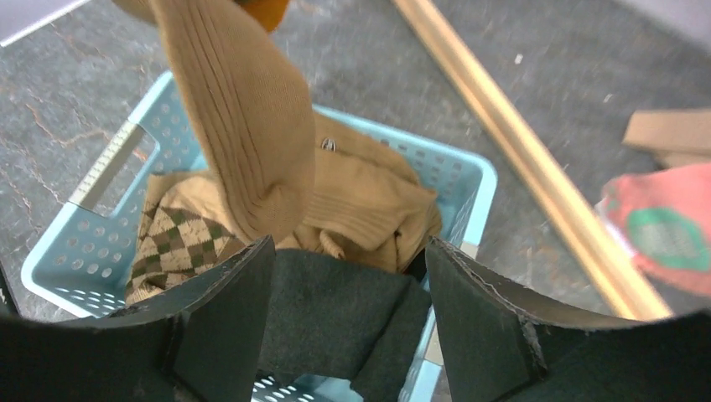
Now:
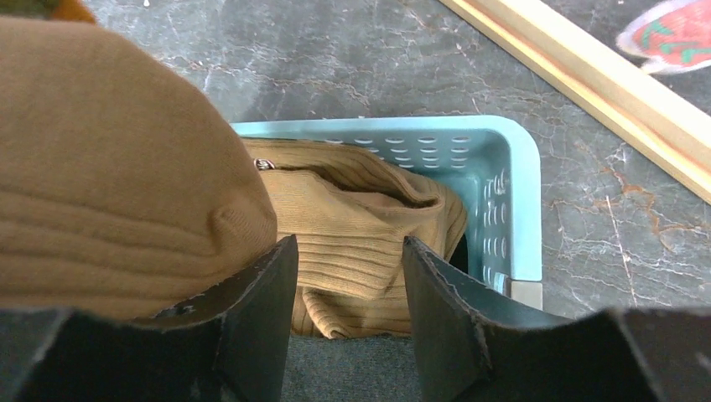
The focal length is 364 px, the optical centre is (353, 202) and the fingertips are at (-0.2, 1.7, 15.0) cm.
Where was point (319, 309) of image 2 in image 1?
[331, 244]
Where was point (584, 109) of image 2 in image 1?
[529, 193]
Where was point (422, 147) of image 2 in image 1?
[433, 167]
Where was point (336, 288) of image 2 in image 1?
[347, 234]
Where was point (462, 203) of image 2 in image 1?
[441, 220]
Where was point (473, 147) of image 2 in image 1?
[460, 177]
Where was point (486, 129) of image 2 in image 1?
[473, 163]
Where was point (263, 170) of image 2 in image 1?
[326, 150]
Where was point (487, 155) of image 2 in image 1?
[465, 187]
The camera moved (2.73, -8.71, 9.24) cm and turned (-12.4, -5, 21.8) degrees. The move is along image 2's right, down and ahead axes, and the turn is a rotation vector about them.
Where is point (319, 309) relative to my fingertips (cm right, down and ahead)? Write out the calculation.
Match in image 1: (331, 244)
Lens distortion: small
With the camera's turn undone = (331, 244) rotated by (12.4, 5, -21.8) degrees = (364, 166)
Disparity in y = 166 - 309 = -143 px
Pixels from centre = 166 - 202 = -36 px
Depth = (focal length × move down - pixels from centre × move ahead) / disparity = (364 × (-8.71) - (-36) × 9.24) / (-143) = (-3170.44 - (-332.64)) / (-143) = -2837.8 / (-143) = 19.8 cm
Right of the camera = (x - centre x) × depth / focal length = (319 - 353) × 19.8 / 364 = -1.8 cm
Down from the camera = (y - centre y) × depth / focal length = (309 - 202) × 19.8 / 364 = 5.8 cm
Offset = (right, down, depth) - fingertips = (-1.8, 5.8, 19.8) - (-0.2, 1.7, 15.0) = (-1.6, 4.1, 4.8) cm
Between the fingers? no
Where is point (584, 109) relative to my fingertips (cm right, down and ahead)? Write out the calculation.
Match in image 1: (529, 193)
Lens distortion: small
With the camera's turn undone = (529, 193) rotated by (12.4, 5, -21.8) degrees = (546, 33)
Disparity in y = 33 - 109 = -76 px
Pixels from centre = 33 - 202 = -169 px
Depth = (focal length × move down - pixels from centre × move ahead) / disparity = (364 × (-8.71) - (-169) × 9.24) / (-76) = (-3170.44 - (-1561.56)) / (-76) = -1608.88 / (-76) = 21.2 cm
Right of the camera ≈ 13.6 cm
Down from the camera ≈ -5.5 cm
Offset = (right, down, depth) - fingertips = (13.6, -5.5, 21.2) - (-0.2, 1.7, 15.0) = (13.8, -7.2, 6.2) cm
Between the fingers? no
